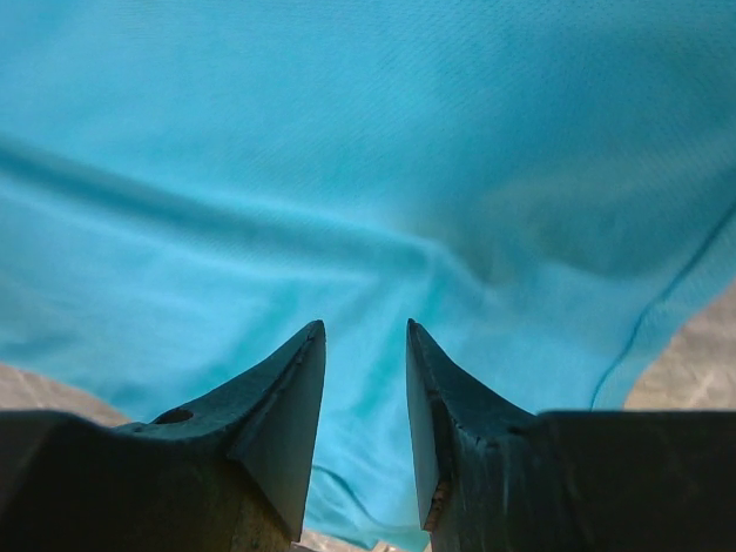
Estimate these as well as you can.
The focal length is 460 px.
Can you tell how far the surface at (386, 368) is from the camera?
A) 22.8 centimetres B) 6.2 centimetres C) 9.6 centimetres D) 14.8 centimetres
A)

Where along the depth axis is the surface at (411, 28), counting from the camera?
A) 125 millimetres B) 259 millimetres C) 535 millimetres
A)

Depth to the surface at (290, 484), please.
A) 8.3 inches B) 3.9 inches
B)

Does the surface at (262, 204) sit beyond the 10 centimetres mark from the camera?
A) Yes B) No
A)

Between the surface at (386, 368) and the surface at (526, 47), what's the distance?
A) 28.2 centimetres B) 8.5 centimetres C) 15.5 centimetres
C)

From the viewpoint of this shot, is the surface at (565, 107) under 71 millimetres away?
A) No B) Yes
A)

